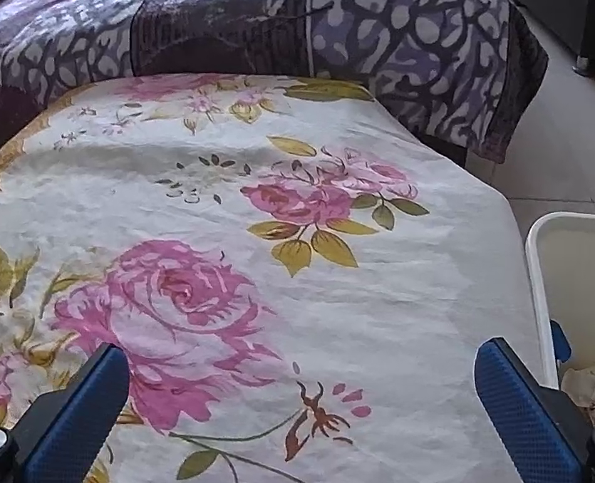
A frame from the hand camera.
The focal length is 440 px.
How far from the camera would you say the floral sheet near (241, 325) is?
A. 12.8 cm B. 27.9 cm
B
For the log: distance between the point at (266, 440) and the floral sheet near (241, 325)?
A. 8.0 cm B. 4.1 cm
A
What's the z-distance of the point at (271, 444) from the camera?
A. 22.3 cm B. 11.4 cm
A
Compare the depth of the point at (440, 451) and the point at (254, 125); which is closer to the camera?
A. the point at (254, 125) B. the point at (440, 451)
B
Are the camera and the point at (136, 2) separated by more than 20 cm?
A. Yes B. No
A
How far from the camera would you say the point at (55, 102) is?
A. 86.1 cm B. 38.8 cm C. 128.2 cm D. 57.8 cm
D
Guess how far the point at (587, 268) is from the lens.
A. 10.9 cm B. 32.9 cm C. 19.0 cm
B
